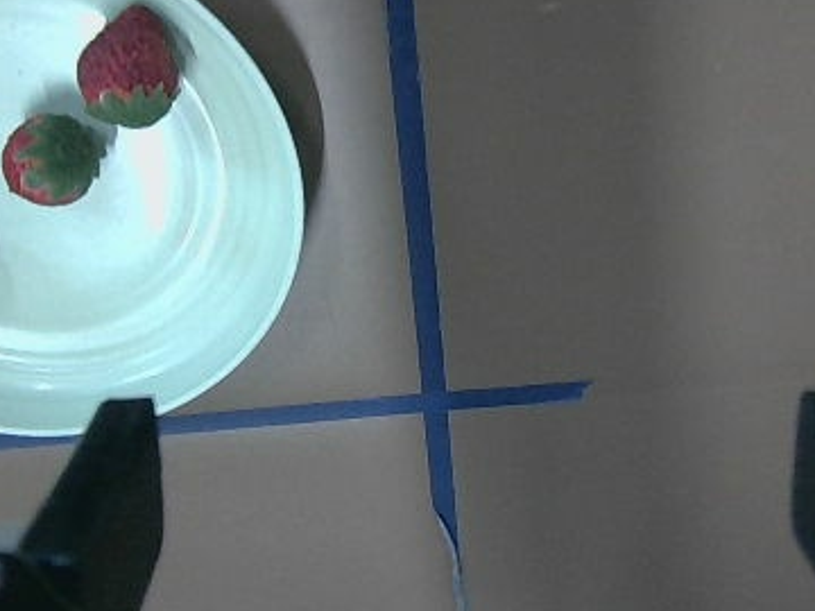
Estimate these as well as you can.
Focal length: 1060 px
TCP correction for the strawberry @ (125, 64): 3.9 inches left, 1.3 inches up
fingertip advance needed to reach the strawberry @ (125, 64): 6.8 inches
